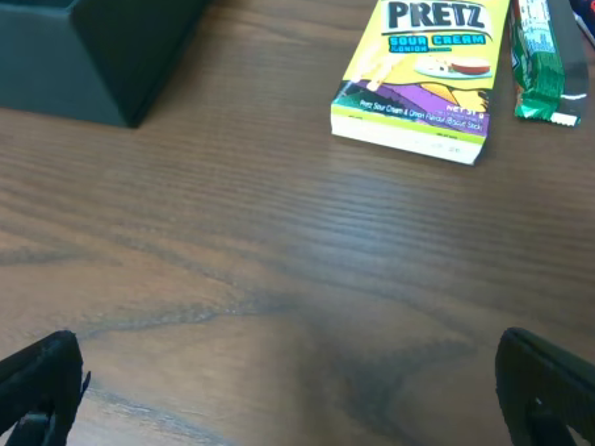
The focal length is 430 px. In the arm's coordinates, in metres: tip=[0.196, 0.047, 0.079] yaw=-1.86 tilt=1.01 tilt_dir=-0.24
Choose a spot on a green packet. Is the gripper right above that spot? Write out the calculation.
Green packet: at (547, 51)
Going straight down, the gripper lands at: (298, 417)
Offset right in the picture: about 0.141 m
Offset up in the picture: about 0.180 m
Picture right, in the arm's axes = (cos(yaw), sin(yaw)) = (cos(-1.86), sin(-1.86)) = (-0.285, -0.958)
Picture up, in the arm's axes = (-sin(yaw), cos(yaw)) = (0.958, -0.285)
Move = offset right * picture right + offset up * picture up = 0.141 * (-0.285, -0.958) + 0.180 * (0.958, -0.285) = (0.132, -0.186) m
Goal = tip + move = (0.196, 0.047) + (0.132, -0.186) = (0.328, -0.139) m
Length of the move = sqrt(0.132^2 + (-0.186)^2) = 0.228 m
Lined up (within 0.02 m)? 0.228 >= 0.02, so no
